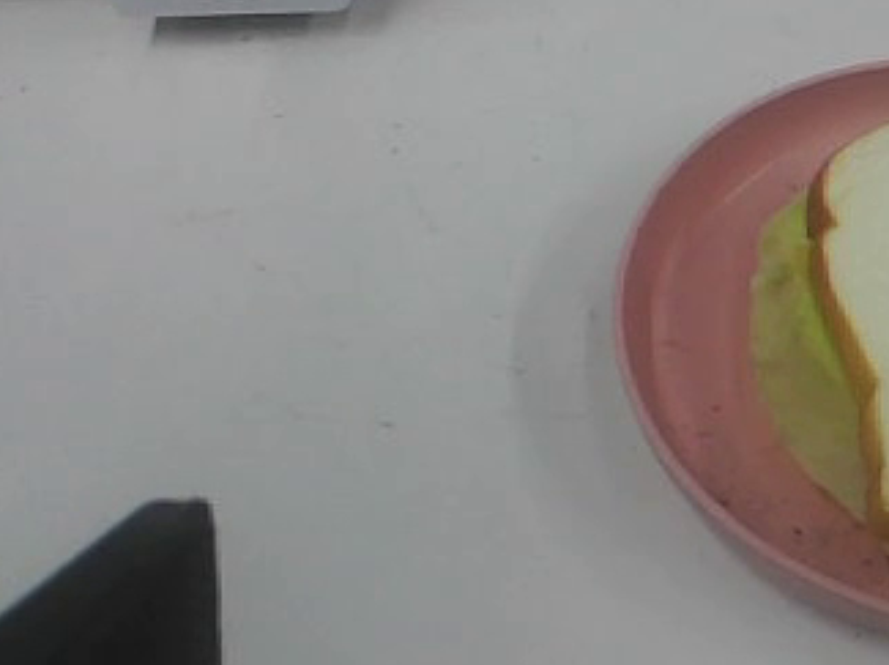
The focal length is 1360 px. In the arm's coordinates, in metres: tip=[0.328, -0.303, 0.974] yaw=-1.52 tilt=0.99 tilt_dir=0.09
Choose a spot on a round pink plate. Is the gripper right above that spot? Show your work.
Round pink plate: pixel (679, 296)
Going straight down, the gripper lands: below the picture
Offset right in the picture: about 0.021 m
Offset up in the picture: about 0.199 m
Picture right, in the arm's axes = (cos(yaw), sin(yaw)) = (cos(-1.52), sin(-1.52)) = (0.051, -0.999)
Picture up, in the arm's axes = (-sin(yaw), cos(yaw)) = (0.999, 0.051)
Move = offset right * picture right + offset up * picture up = 0.021 * (0.051, -0.999) + 0.199 * (0.999, 0.051) = (0.200, -0.011) m
New position = tip + move = (0.328, -0.303) + (0.200, -0.011) = (0.528, -0.314) m
Length of the move = sqrt(0.200^2 + (-0.011)^2) = 0.200 m
Lined up (within 0.02 m)? 0.200 >= 0.02, so no
